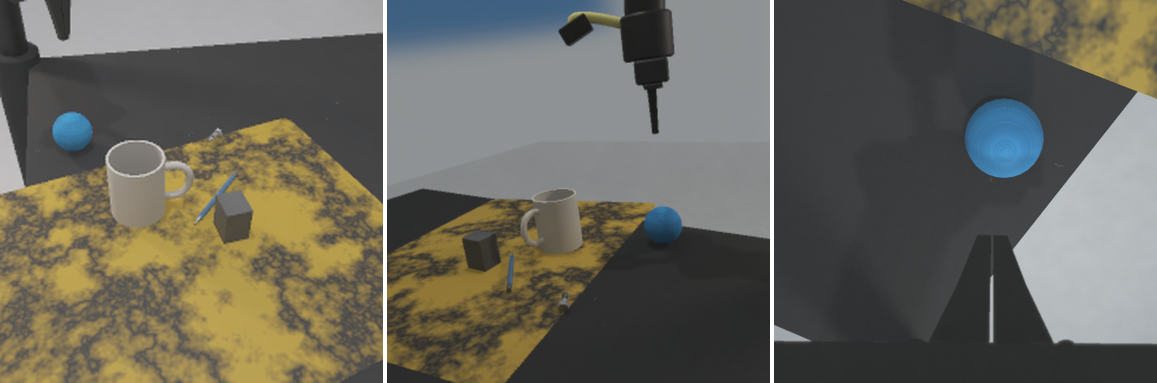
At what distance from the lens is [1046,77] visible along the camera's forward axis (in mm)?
296

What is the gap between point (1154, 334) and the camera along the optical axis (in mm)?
1351

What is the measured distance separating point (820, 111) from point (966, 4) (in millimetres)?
137

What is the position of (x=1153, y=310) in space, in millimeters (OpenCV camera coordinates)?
(635, 403, 1308)

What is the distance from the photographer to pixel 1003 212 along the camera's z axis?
34.7 cm

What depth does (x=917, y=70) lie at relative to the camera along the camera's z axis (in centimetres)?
30.1

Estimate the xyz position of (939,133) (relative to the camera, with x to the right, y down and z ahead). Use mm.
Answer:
(-20, -47, 320)

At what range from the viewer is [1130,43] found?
0.281 metres

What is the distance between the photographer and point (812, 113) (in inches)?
12.62

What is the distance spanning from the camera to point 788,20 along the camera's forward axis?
292 mm

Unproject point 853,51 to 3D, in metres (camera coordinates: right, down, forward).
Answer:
(-0.081, -0.102, 0.298)

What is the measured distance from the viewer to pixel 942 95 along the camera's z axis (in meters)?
0.307

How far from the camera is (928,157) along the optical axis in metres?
0.330
